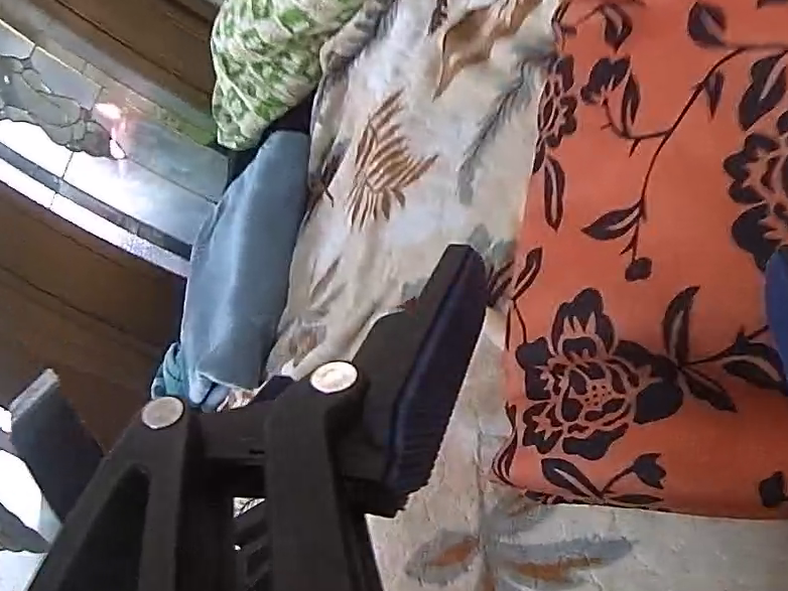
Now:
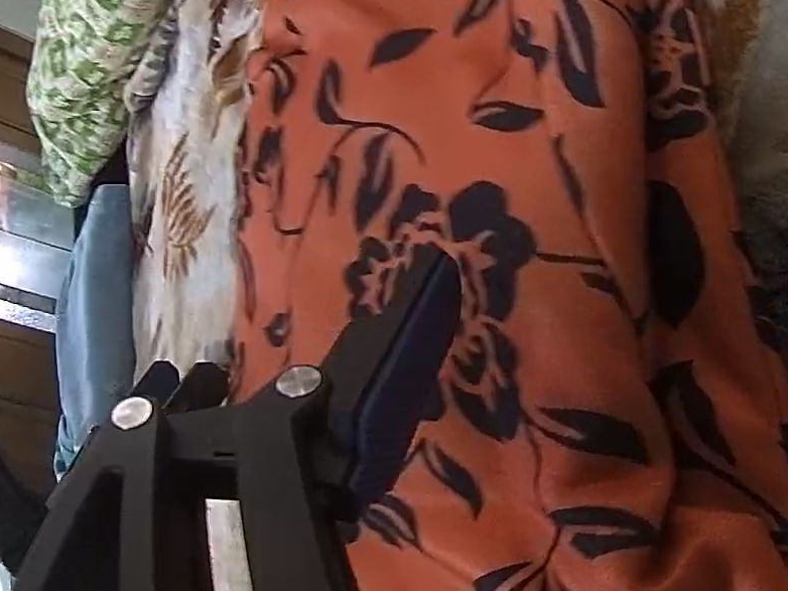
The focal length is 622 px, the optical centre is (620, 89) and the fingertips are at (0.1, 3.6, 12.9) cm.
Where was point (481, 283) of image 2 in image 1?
out of view
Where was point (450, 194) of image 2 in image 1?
out of view
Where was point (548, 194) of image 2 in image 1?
out of view
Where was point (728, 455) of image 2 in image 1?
out of view
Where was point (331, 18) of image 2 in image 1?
out of view
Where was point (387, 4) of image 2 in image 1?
out of view
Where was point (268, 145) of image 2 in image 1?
[605, 72]
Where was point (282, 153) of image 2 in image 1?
[628, 77]
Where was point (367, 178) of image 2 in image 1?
[753, 89]
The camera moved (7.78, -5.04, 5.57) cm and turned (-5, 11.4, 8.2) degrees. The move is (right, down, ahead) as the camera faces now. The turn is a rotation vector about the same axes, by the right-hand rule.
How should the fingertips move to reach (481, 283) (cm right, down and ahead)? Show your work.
Same point in image 1: out of view, so can't triangulate
Estimated depth ≈ 13.1 cm
Right of the camera ≈ -3.1 cm
Down from the camera ≈ 4.3 cm
Offset = (right, down, depth) − fingertips = (-3.1, 4.3, 13.1) − (0.1, 3.6, 12.9) = (-3.2, 0.7, 0.2) cm
Between the fingers? maybe
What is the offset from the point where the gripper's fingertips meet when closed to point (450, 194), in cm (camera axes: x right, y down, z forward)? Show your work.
Same point in image 1: out of view, so can't triangulate
Estimated depth ≈ 14.7 cm
Right of the camera ≈ -4.2 cm
Down from the camera ≈ 2.6 cm
Offset = (right, down, depth) − fingertips = (-4.2, 2.6, 14.7) − (0.1, 3.6, 12.9) = (-4.3, -1.0, 1.8) cm
Between the fingers? no
